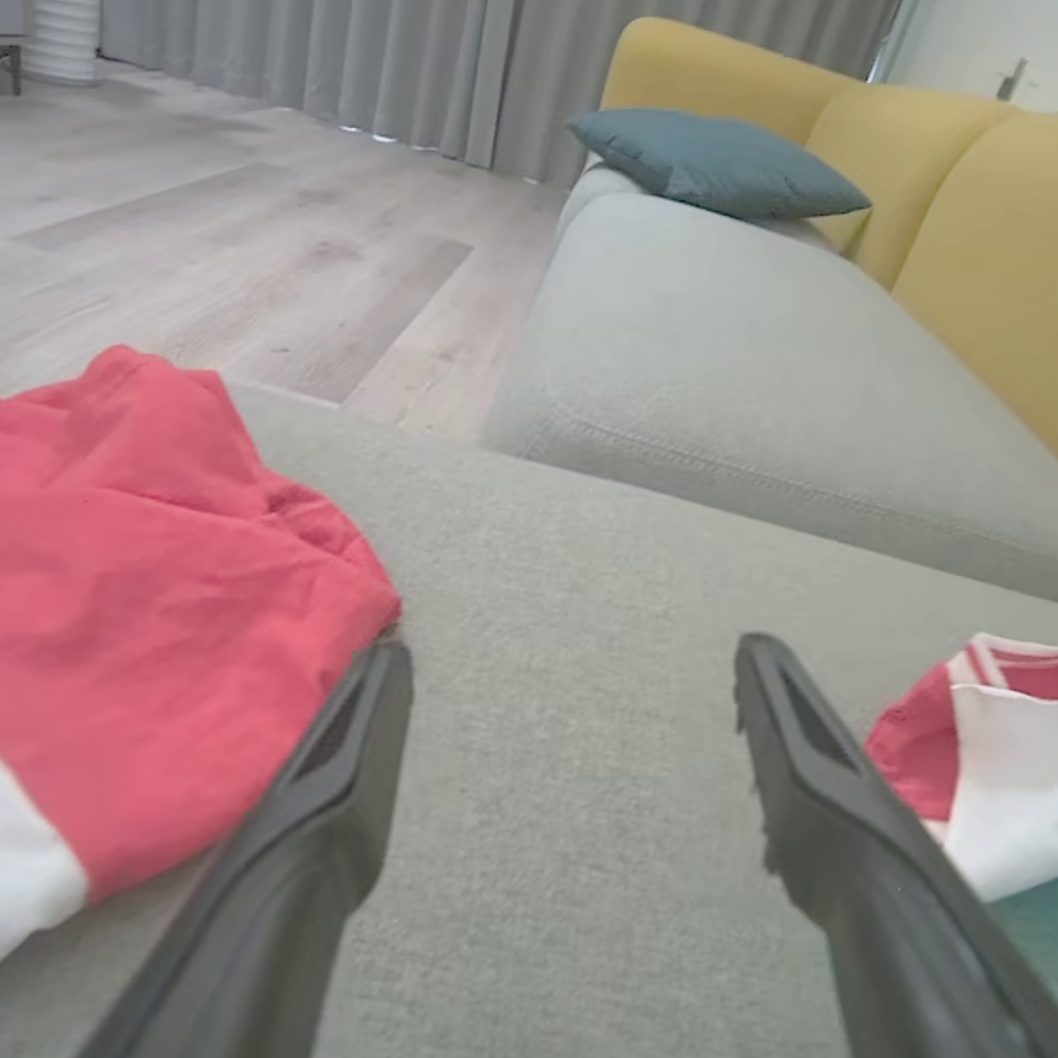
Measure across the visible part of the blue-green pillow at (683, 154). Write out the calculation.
Physical span ~ 65.0 cm
Endpoints: (570, 123), (869, 205)
Span in the image = sqrt((869 - 570)**2 + (205 - 123)**2) = 310 px
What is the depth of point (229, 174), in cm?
226.1
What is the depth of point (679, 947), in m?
0.218
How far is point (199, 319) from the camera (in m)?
1.412
